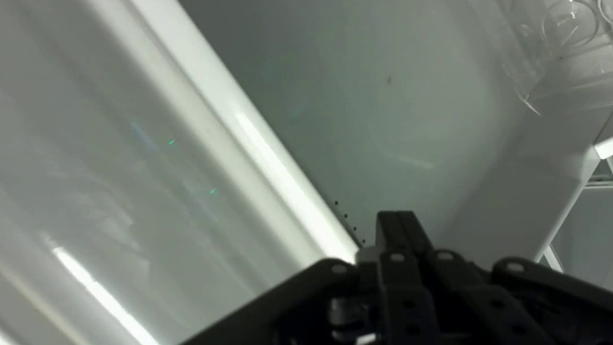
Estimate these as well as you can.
The estimated depth of the surface at [243, 83] from the camera is 30.7 cm.
The surface at [587, 297] sits 10.3 cm from the camera.
The depth of the surface at [274, 105] is 31.6 cm.
In the depth comparison of the surface at [280, 58] and the surface at [390, 286], the closer one is the surface at [390, 286].
